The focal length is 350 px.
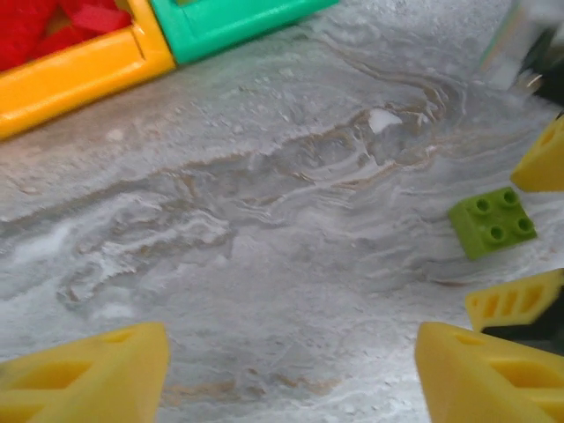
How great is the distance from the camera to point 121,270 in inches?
7.88

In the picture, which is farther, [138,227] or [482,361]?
[138,227]

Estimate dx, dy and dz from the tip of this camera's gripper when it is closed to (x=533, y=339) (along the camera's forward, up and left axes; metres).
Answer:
(0.012, -0.004, -0.075)

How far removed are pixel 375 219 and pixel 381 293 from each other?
0.143ft

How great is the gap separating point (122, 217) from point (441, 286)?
7.58 inches

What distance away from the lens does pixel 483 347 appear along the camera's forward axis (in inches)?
2.88

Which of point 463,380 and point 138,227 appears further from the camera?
point 138,227

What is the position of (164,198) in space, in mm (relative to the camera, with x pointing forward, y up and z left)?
(215, 8, 76)

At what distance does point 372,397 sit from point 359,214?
100mm

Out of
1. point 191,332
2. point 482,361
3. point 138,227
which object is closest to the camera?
point 482,361

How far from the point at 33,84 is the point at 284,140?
15.0cm

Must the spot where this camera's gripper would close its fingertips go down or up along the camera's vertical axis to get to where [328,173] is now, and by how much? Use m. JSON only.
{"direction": "up", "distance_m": 0.060}

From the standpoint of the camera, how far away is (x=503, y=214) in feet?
0.613

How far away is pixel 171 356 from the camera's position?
0.184 meters

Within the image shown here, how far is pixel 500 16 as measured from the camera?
261 mm

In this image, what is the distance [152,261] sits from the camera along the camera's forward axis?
20.2 centimetres

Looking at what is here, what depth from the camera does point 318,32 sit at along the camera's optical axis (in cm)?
25.9

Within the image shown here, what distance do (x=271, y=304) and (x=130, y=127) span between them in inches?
5.98

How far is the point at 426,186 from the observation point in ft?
0.705

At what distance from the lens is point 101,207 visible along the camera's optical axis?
0.214 m

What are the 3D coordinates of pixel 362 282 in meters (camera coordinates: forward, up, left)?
(0.196, -0.040, -0.043)

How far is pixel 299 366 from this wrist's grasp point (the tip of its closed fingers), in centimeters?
10.0

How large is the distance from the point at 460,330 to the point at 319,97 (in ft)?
0.627

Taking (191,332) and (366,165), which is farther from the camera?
(366,165)

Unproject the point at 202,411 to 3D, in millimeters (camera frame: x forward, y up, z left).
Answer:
(175, -102, 43)

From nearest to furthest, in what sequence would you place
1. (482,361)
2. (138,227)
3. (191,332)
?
(482,361) → (191,332) → (138,227)

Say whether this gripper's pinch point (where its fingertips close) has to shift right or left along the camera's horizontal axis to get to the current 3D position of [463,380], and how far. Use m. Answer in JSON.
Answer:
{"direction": "right", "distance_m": 0.034}
